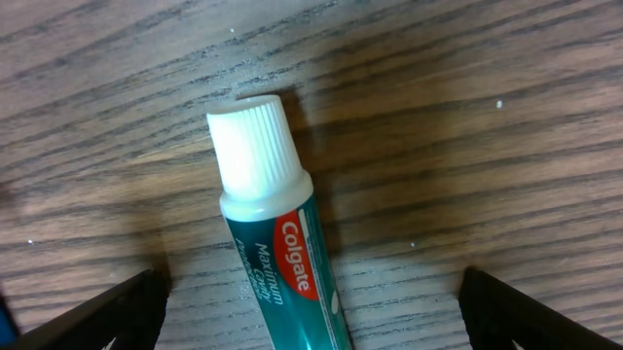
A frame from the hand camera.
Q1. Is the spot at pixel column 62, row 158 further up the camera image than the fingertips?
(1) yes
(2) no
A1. 1

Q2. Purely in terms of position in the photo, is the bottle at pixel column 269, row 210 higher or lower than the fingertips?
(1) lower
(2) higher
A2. 2

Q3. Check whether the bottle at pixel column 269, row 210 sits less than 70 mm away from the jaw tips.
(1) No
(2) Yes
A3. 2

